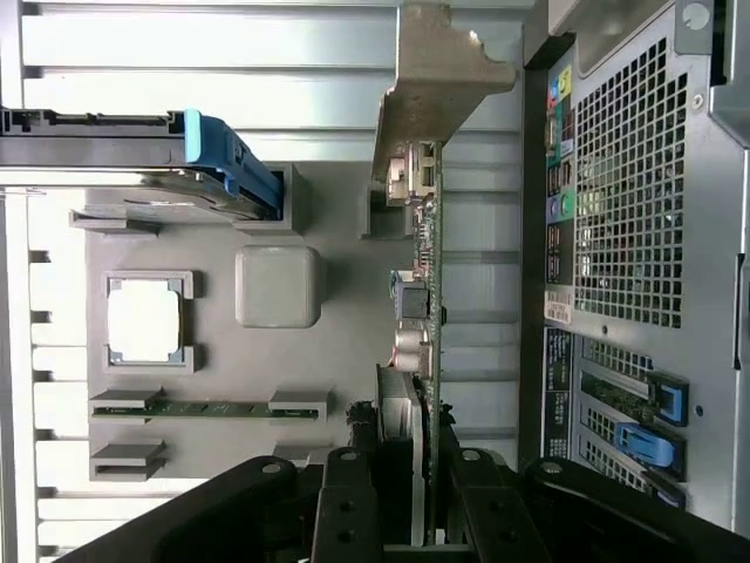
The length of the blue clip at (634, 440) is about 2.5 cm.
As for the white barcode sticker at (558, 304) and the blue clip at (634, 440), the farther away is the white barcode sticker.
